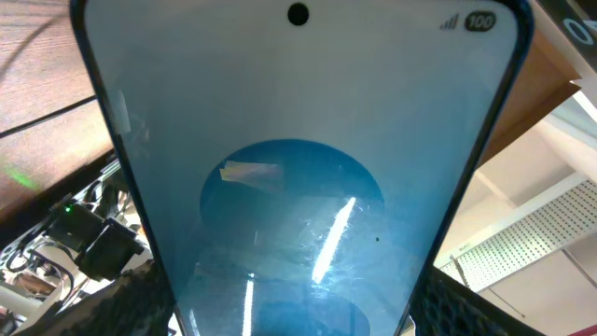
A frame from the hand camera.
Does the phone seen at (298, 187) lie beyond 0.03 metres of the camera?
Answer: Yes
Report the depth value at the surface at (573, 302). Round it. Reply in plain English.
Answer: The surface at (573, 302) sits about 2.4 metres away.
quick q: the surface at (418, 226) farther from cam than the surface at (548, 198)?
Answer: No
